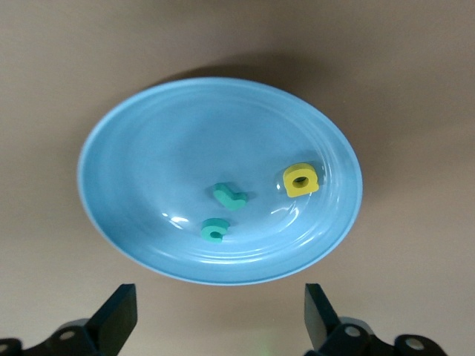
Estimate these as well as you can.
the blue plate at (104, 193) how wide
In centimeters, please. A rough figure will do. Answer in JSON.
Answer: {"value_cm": 19}
